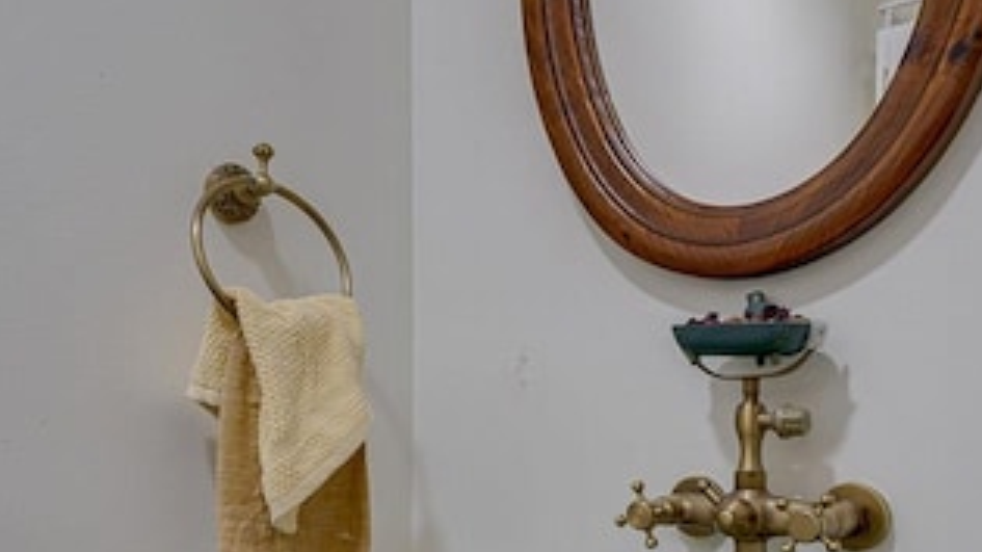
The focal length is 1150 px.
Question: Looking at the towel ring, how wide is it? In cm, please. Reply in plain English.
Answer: I'd say 16.4 centimetres.

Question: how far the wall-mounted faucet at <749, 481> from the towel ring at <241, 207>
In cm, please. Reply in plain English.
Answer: About 56.7 centimetres apart.

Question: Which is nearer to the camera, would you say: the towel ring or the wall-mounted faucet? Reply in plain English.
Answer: The wall-mounted faucet is closest.

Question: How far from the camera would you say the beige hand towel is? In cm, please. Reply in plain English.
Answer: Approximately 103.1 centimetres.

